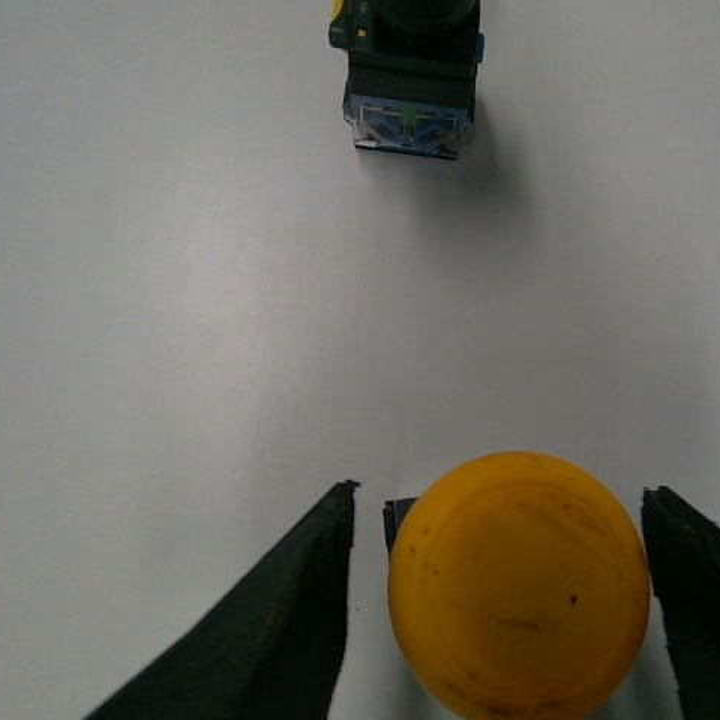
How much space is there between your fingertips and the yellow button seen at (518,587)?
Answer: 2.1 cm.
